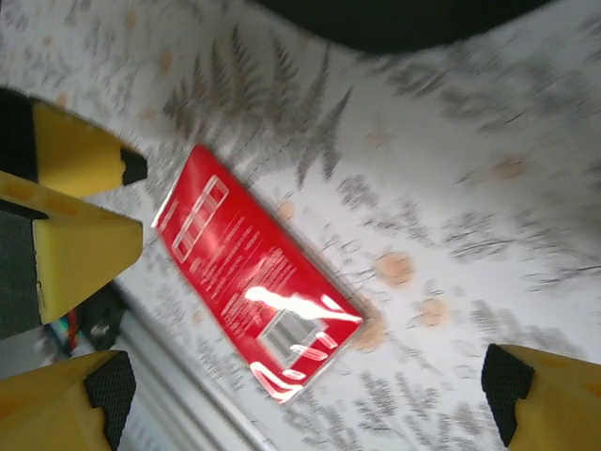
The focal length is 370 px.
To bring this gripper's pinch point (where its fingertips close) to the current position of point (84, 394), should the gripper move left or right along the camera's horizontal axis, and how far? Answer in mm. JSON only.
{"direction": "left", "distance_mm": 47}

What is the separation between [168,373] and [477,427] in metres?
0.233

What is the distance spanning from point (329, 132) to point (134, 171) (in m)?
0.116

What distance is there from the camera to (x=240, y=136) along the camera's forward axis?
235mm

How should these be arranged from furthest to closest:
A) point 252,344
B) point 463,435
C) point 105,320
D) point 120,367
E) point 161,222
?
point 105,320 > point 161,222 > point 252,344 > point 463,435 > point 120,367

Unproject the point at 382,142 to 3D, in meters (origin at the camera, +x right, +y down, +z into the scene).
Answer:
(0.040, -0.042, 0.184)

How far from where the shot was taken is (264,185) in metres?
0.228

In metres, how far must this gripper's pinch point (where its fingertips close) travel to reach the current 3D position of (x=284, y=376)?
0.137

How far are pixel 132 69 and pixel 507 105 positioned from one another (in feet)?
0.906

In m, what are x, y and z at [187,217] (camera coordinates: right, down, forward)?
(-0.081, -0.005, 0.256)

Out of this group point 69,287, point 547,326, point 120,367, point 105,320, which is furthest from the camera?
point 105,320

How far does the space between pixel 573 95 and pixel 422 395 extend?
0.488 feet

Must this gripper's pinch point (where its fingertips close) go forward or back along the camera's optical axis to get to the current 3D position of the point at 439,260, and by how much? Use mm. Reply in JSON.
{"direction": "forward", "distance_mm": 80}

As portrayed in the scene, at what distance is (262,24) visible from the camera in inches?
8.63

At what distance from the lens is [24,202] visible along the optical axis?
10.6 centimetres

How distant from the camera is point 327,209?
0.205m

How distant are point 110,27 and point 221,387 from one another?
0.307 m

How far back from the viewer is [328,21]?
190 millimetres

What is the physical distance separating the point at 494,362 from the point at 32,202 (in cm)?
13.5

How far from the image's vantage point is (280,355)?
219mm

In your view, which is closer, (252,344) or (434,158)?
(434,158)

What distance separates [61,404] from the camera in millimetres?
69

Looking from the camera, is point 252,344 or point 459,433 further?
point 252,344

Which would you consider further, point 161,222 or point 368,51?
point 161,222

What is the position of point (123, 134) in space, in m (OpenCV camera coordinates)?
(-0.152, -0.077, 0.309)

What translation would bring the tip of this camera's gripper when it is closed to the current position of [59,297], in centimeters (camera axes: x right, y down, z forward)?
(-7.5, -1.4, 1.6)

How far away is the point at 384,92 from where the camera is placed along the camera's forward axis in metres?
0.181
